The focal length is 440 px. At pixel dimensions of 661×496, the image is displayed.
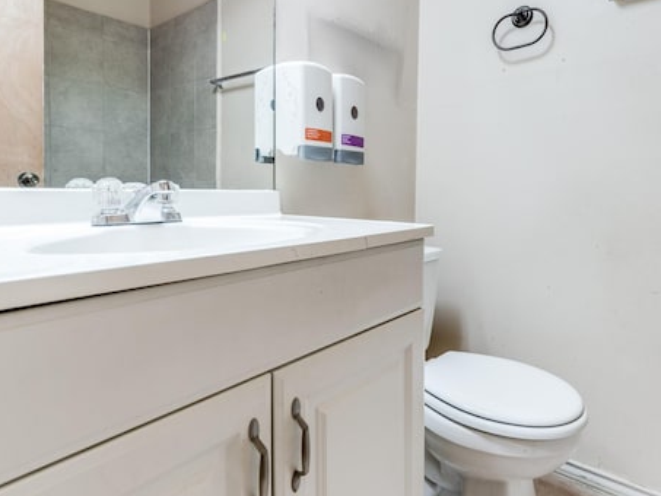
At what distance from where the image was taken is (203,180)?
44.1 inches

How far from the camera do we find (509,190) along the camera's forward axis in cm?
142

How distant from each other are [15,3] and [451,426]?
1216 millimetres

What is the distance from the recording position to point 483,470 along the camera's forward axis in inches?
39.0

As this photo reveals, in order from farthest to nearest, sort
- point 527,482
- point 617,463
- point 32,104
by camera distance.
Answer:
point 617,463
point 527,482
point 32,104

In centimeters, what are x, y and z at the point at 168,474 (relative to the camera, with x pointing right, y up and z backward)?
(-16, -23, -47)

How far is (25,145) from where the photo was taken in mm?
851

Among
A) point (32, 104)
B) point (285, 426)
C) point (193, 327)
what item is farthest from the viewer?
point (32, 104)

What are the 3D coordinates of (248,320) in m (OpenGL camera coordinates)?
(-0.10, -0.08, -0.54)

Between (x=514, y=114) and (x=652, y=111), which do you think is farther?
(x=514, y=114)

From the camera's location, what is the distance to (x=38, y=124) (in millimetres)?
868

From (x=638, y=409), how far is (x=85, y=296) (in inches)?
57.0

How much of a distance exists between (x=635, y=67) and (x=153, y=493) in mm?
1456

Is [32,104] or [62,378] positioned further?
[32,104]

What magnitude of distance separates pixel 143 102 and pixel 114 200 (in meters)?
0.26

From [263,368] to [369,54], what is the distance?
1.24 meters

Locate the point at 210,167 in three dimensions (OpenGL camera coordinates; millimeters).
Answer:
(-304, 210, -1145)

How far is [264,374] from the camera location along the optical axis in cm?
56

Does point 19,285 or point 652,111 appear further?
point 652,111

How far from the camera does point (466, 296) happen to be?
1.54 metres

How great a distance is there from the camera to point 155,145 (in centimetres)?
104

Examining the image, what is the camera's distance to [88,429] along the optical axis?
1.34 feet

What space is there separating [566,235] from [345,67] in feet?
2.87
